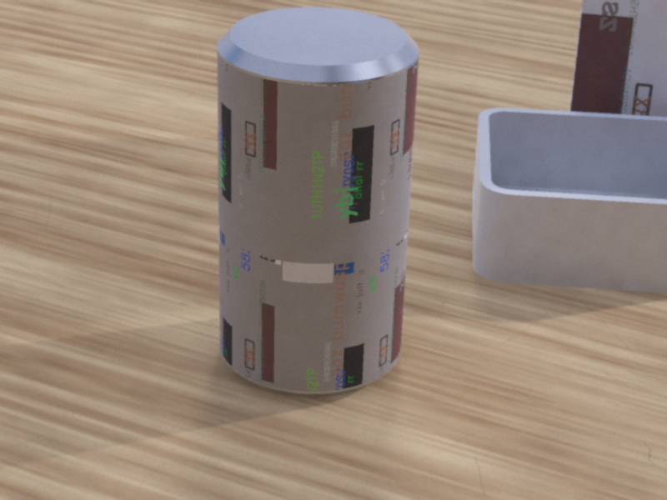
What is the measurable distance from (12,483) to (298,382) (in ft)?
0.334

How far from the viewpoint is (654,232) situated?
1.824ft

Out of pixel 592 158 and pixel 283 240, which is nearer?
pixel 283 240

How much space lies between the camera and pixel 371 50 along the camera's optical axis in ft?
1.478

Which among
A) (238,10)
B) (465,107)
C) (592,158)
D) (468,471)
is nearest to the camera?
(468,471)

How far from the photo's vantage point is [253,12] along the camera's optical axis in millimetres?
870

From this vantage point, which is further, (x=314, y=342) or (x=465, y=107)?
(x=465, y=107)

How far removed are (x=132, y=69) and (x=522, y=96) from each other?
0.212 meters

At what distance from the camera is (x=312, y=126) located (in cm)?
44.2

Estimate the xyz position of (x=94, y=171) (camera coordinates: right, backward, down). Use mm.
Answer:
(-110, -655, -36)

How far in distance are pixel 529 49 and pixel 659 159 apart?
206 millimetres

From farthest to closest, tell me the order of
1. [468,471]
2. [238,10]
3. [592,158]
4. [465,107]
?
[238,10] > [465,107] > [592,158] > [468,471]

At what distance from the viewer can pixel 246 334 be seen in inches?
19.14

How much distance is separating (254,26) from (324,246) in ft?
0.251

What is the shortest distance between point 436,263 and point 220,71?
16.3 centimetres

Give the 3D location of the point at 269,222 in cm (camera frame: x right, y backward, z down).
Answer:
(-2.1, -46.1, -0.9)

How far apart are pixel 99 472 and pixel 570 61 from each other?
1.480ft

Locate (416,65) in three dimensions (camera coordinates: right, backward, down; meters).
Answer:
(0.027, -0.459, -0.060)

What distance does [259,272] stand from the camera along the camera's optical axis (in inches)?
18.55

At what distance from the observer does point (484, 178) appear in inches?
22.28

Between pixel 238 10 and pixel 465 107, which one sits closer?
pixel 465 107

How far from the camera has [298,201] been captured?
1.490ft

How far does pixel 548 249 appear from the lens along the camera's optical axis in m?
0.563
